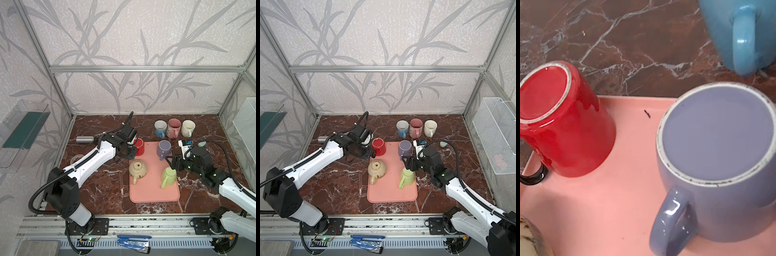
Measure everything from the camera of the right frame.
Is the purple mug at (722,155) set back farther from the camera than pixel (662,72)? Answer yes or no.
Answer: No.
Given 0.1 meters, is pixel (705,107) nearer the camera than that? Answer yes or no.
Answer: No.
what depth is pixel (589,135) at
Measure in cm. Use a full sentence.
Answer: Along the camera's viewing axis, pixel (589,135) is 29.3 centimeters out.
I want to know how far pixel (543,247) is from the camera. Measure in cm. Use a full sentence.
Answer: Along the camera's viewing axis, pixel (543,247) is 24.7 centimeters out.
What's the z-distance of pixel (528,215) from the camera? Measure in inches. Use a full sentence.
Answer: The estimated depth of pixel (528,215) from the camera is 12.3 inches.
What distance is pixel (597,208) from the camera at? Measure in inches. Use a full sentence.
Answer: Pixel (597,208) has a depth from the camera of 11.6 inches.
